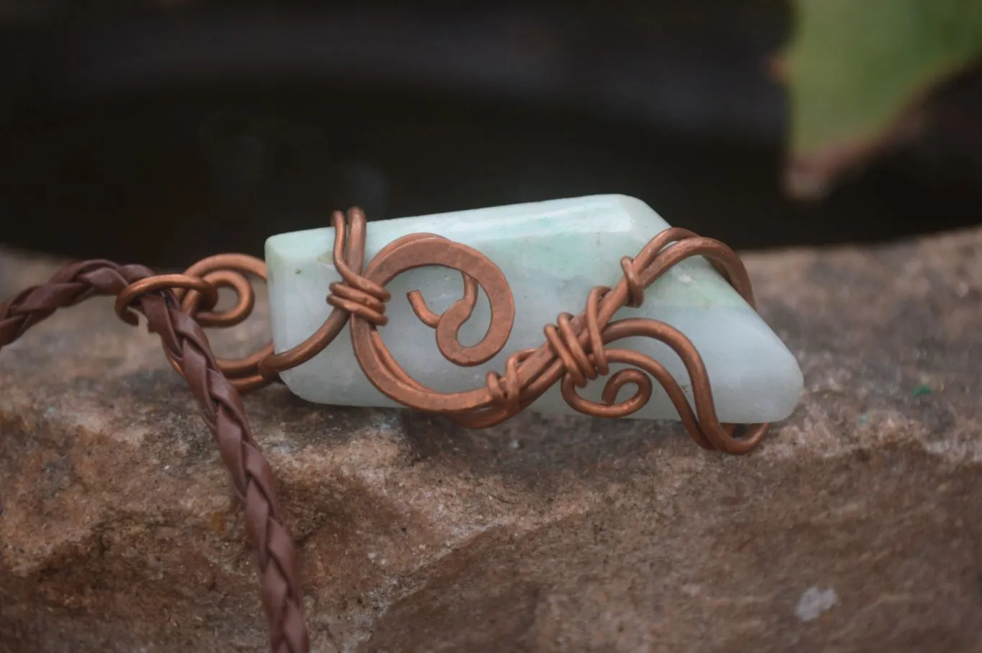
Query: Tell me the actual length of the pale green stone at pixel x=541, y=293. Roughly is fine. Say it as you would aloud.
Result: four centimetres
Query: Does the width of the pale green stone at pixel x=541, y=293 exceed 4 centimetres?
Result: no
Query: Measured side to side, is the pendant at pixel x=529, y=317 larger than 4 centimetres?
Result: no
